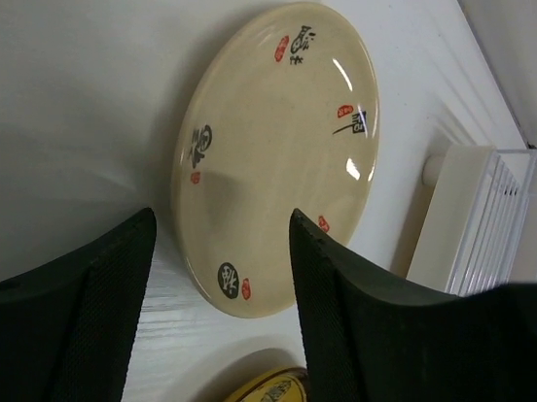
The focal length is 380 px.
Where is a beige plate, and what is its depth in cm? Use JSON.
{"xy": [278, 137], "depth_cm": 18.9}
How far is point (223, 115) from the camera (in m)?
0.161
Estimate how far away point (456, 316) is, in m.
0.041
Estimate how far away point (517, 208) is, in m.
0.556
